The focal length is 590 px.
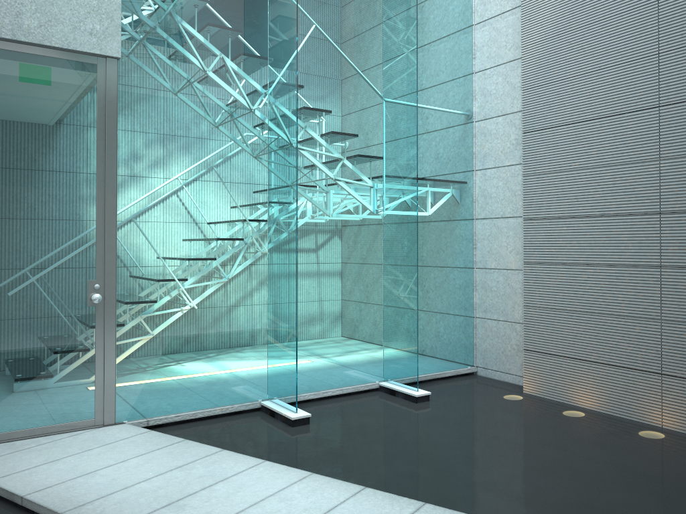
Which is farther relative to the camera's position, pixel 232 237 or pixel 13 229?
pixel 232 237

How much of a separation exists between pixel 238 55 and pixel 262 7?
1.23 ft

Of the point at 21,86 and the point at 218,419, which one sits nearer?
the point at 21,86

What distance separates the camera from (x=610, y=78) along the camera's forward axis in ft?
12.2

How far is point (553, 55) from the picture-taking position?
4064 millimetres

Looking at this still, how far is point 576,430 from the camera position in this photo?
11.1ft

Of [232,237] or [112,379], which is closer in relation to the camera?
[112,379]

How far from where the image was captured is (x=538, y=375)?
4.15 m

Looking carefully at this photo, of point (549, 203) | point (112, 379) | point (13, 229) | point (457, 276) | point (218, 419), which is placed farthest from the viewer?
point (457, 276)

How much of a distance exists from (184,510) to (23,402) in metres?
1.36

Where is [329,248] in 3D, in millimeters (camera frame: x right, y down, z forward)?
(-95, 84, 4103)

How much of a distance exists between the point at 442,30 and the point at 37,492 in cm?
408

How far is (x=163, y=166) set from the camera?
3471mm

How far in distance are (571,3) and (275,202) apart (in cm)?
237

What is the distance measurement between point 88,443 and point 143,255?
1.03 m

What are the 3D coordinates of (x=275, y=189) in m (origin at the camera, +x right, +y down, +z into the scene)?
(-0.43, -0.30, 3.76)

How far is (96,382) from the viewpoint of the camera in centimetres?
325

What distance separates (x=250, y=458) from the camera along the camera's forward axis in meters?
2.77

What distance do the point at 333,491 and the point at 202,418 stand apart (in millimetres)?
1453

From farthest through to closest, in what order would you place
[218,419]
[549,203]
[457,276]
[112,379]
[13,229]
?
1. [457,276]
2. [549,203]
3. [218,419]
4. [112,379]
5. [13,229]

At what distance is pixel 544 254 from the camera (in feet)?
13.5

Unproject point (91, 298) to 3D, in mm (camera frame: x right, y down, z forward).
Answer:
(-1374, 341, 3243)

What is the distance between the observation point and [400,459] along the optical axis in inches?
115
